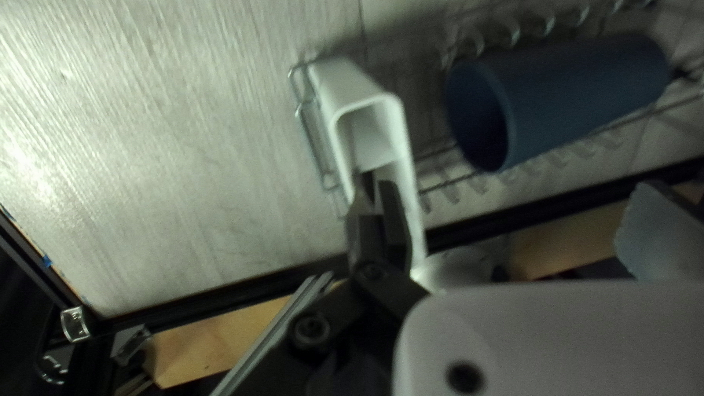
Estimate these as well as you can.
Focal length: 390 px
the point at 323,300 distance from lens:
108 millimetres
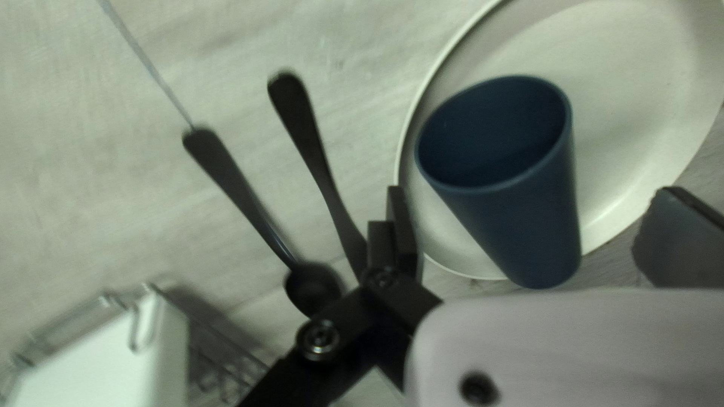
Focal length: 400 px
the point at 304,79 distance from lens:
244 millimetres
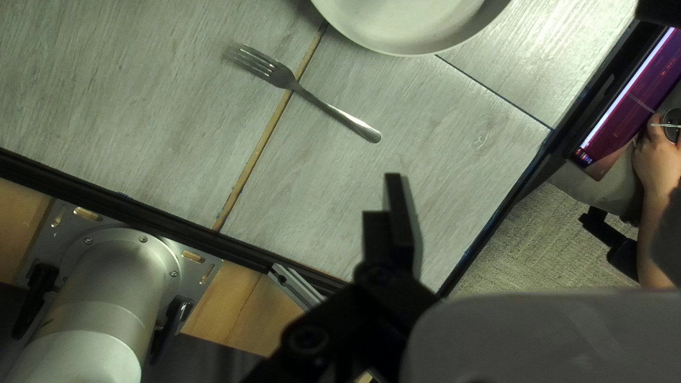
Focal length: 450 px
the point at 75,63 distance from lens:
430 millimetres
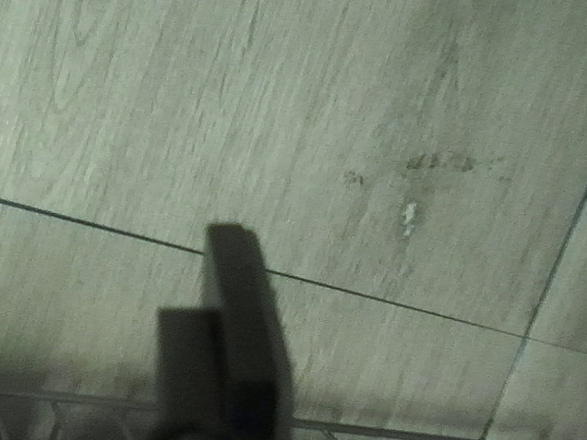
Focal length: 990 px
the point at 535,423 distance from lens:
539 millimetres
